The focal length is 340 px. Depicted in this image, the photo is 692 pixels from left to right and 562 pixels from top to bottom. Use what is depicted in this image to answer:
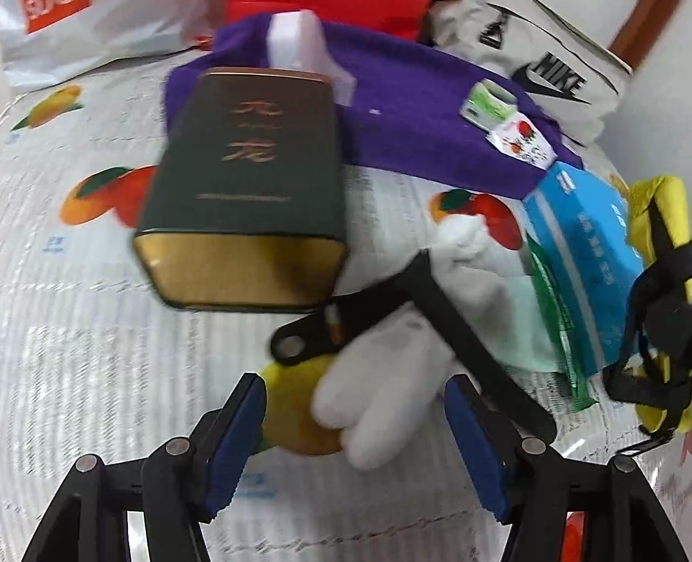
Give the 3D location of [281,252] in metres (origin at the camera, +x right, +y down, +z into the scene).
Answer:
(-0.023, -0.010, 0.116)

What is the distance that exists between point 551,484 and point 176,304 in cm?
15.8

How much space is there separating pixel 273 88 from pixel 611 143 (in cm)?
75.2

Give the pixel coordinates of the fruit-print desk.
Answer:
(33,351)

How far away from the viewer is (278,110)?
138 millimetres

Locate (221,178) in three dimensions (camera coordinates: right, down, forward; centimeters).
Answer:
(-4.5, -3.7, 11.1)

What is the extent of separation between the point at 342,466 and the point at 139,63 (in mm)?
393

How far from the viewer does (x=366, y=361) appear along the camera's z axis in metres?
0.128

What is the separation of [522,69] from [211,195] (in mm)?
429

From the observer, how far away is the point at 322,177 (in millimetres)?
123

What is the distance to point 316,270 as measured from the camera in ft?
0.421

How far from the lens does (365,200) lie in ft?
0.687

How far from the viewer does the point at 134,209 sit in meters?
0.166

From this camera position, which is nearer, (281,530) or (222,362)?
(281,530)

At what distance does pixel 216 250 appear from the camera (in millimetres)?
110

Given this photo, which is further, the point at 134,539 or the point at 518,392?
the point at 518,392

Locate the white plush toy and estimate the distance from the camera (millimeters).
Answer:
[394, 384], 118 millimeters

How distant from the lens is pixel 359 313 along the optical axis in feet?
0.503

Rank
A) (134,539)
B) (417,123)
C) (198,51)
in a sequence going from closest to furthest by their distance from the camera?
(134,539) → (417,123) → (198,51)
